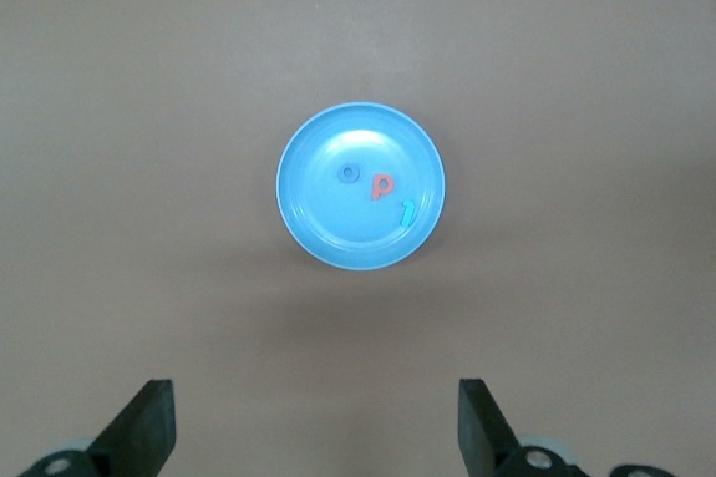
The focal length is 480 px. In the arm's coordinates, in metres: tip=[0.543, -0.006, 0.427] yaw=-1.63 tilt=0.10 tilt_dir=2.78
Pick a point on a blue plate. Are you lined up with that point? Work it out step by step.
Blue plate: pixel (360, 179)
Going straight down, the gripper lands at: (350, 195)
Offset right in the image ≈ 0.013 m
Offset up in the image ≈ 0.019 m
Image right, in the arm's axes = (cos(yaw), sin(yaw)) = (cos(-1.63), sin(-1.63)) = (-0.059, -0.998)
Image up, in the arm's axes = (-sin(yaw), cos(yaw)) = (0.998, -0.059)
Move = offset right × image right + offset up × image up = 0.013 × (-0.059, -0.998) + 0.019 × (0.998, -0.059) = (0.018, -0.014) m
Goal = tip + move = (0.543, -0.006) + (0.018, -0.014) = (0.561, -0.020) m
Length of the move = √(0.018² + (-0.014)²) = 0.023 m
Lined up (within 0.02 m)? 0.023 ≥ 0.02, so no
